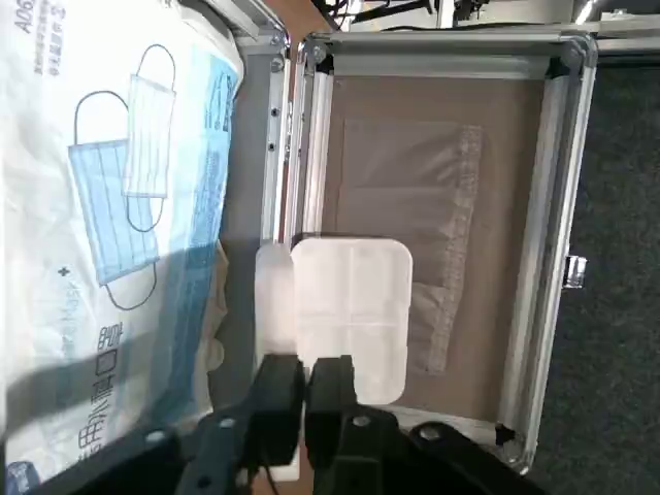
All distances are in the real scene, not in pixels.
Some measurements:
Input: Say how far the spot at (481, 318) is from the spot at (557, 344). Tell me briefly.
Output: Around 51.8 cm, point to point.
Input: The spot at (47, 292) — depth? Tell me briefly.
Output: Roughly 14.3 cm from the viewpoint.
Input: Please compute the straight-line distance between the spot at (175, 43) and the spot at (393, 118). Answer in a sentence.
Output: I get 13.7 cm.
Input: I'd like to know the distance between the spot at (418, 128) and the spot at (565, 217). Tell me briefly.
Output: Close to 10.1 cm.
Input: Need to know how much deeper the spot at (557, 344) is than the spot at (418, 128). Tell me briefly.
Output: Just about 41.6 cm.
